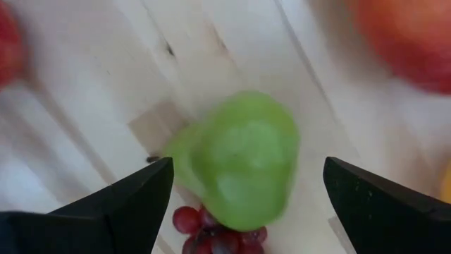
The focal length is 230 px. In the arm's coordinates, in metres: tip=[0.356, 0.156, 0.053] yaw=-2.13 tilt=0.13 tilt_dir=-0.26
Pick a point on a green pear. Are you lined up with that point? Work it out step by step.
Green pear: pixel (236, 166)
Where the gripper would land: (248, 166)
Gap right in the image ≈ -0.006 m
Gap up in the image ≈ 0.001 m
Image right, in the arm's axes = (cos(yaw), sin(yaw)) = (cos(-2.13), sin(-2.13)) = (-0.531, -0.848)
Image up, in the arm's axes = (-sin(yaw), cos(yaw)) = (0.848, -0.531)
Move = gap right * image right + gap up * image up = -0.006 * (-0.531, -0.848) + 0.001 * (0.848, -0.531) = (0.004, 0.005) m
Target = tip + move = (0.356, 0.156) + (0.004, 0.005) = (0.360, 0.161) m
Distance to move = sqrt(0.004^2 + 0.005^2) = 0.006 m
Lined up (within 0.02 m)? 0.006 < 0.02, so yes
